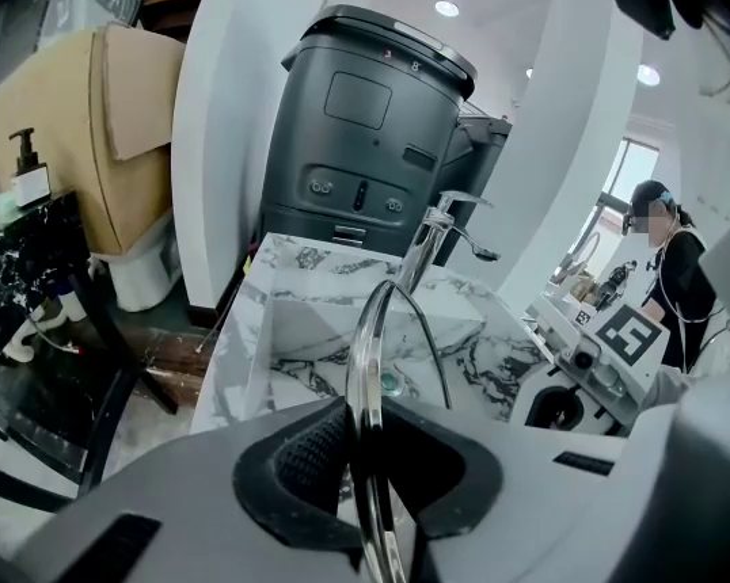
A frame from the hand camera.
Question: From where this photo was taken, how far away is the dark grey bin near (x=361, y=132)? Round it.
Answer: 19 in

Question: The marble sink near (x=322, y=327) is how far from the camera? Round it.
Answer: 12 in

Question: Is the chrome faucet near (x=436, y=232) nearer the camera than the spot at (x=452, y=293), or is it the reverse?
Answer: The chrome faucet near (x=436, y=232)

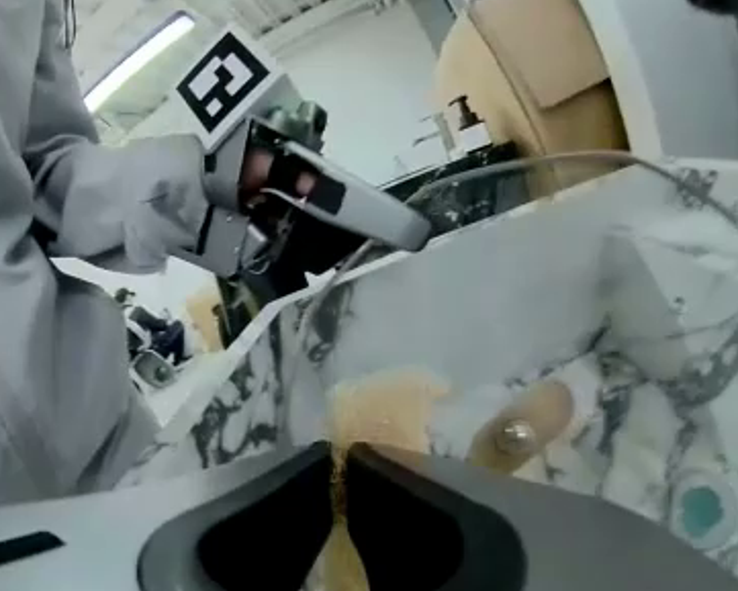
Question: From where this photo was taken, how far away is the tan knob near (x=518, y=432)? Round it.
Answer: 10 in

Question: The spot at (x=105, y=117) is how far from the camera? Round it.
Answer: 95 in

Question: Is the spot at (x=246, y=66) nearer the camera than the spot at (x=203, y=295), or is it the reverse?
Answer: The spot at (x=246, y=66)

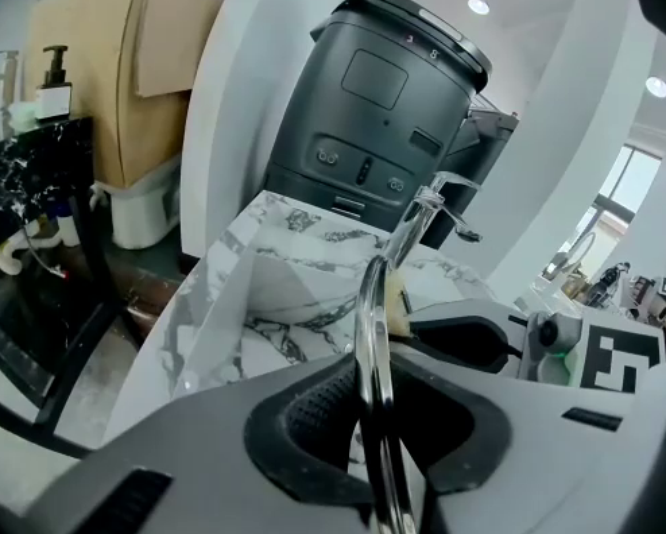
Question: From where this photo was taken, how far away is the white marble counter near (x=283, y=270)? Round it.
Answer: 11 in

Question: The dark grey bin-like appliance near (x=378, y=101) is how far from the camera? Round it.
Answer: 18 in

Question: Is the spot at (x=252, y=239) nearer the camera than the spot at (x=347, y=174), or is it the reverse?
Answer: The spot at (x=252, y=239)

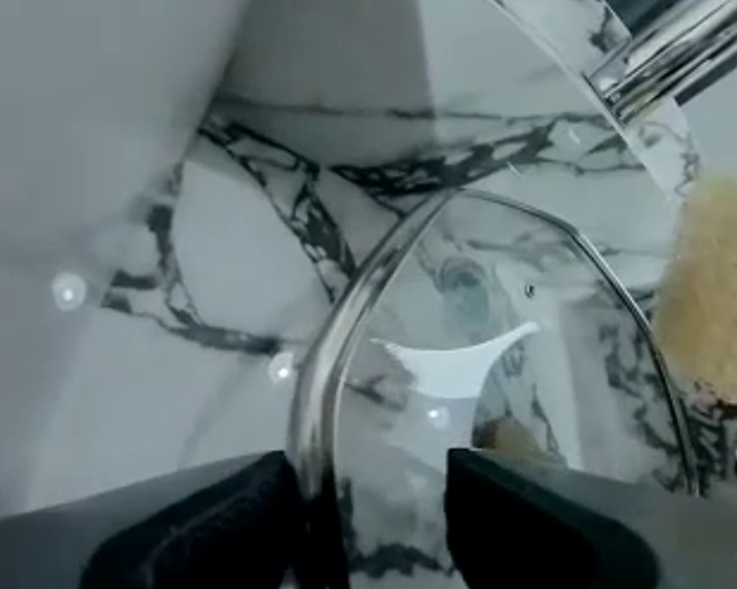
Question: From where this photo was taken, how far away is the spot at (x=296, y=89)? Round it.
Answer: 7 in

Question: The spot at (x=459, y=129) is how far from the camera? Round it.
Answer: 7 in

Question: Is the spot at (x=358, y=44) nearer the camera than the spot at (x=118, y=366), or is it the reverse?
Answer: The spot at (x=118, y=366)

